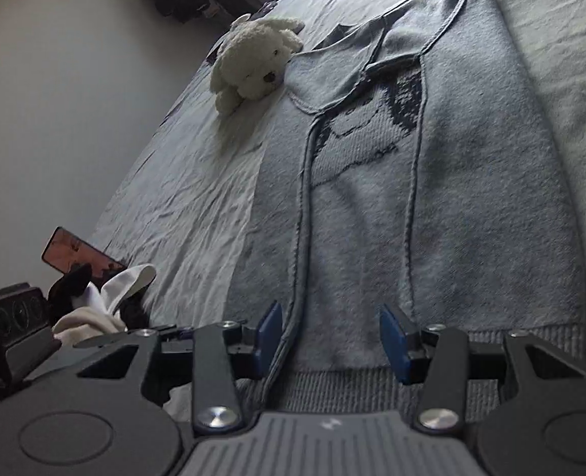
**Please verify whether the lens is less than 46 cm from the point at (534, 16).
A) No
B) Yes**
B

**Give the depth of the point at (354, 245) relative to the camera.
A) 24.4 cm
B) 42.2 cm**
A

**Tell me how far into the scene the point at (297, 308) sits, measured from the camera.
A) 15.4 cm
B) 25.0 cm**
B

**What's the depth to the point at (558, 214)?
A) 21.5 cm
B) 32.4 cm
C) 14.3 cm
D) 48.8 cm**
C

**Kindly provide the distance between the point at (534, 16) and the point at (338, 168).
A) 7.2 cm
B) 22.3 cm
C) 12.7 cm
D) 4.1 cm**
B

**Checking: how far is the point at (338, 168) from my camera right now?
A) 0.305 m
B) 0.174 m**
A

